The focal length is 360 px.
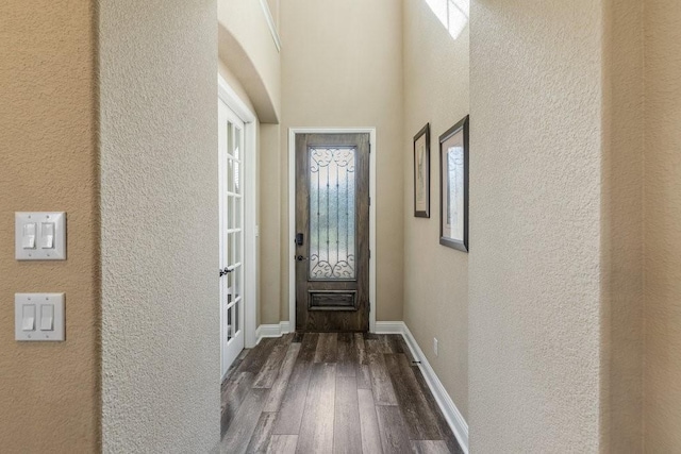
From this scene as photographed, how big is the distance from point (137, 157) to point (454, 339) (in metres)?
1.92

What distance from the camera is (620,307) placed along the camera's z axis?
2.51 feet

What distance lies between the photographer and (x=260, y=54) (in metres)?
2.98

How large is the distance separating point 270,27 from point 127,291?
10.3 ft

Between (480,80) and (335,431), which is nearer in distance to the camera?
(480,80)

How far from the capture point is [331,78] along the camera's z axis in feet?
12.9

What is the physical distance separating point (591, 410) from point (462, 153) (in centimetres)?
147

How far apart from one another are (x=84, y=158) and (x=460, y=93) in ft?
6.27

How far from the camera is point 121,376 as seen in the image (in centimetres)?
93

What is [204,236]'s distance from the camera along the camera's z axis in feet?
4.74

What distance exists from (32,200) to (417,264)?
2815 millimetres

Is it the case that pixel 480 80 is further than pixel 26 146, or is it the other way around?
pixel 480 80

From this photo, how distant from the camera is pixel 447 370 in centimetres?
230

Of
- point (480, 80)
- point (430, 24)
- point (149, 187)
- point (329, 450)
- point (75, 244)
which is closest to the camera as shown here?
point (75, 244)

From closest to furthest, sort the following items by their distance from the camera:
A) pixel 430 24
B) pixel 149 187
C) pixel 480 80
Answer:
pixel 149 187 < pixel 480 80 < pixel 430 24

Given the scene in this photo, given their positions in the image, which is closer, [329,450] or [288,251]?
[329,450]

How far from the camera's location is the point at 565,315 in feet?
2.90

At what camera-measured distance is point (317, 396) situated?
2.53 meters

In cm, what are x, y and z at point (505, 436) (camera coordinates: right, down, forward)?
(54, 69, 117)

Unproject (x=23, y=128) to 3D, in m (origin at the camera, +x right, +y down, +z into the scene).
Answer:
(-0.75, -0.23, 0.85)

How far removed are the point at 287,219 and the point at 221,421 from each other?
215 centimetres

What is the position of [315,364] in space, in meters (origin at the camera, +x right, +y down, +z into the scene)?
(-0.22, 1.19, 3.10)

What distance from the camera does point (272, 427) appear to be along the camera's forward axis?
2.14 meters
